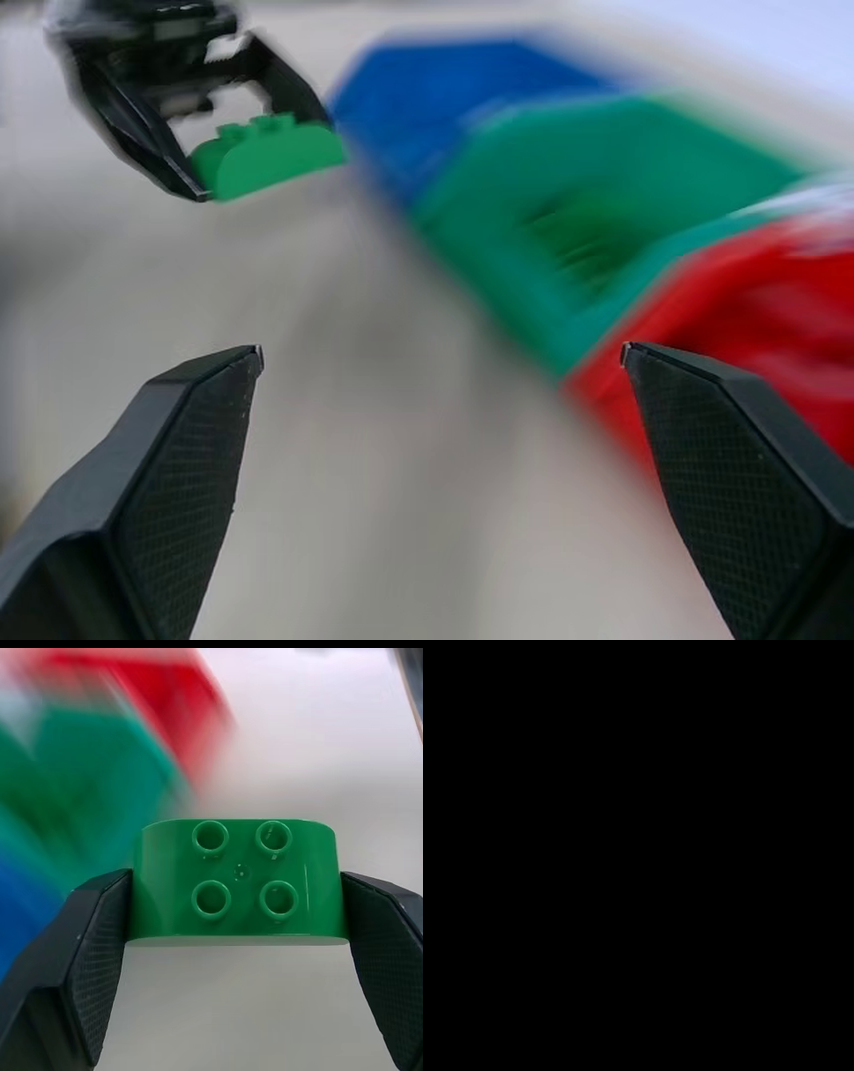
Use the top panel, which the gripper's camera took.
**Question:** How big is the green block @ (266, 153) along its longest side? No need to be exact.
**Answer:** 0.06 m

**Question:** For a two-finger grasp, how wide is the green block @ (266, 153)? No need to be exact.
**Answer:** 0.03 m

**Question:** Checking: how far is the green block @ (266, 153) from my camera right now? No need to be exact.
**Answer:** 0.21 m

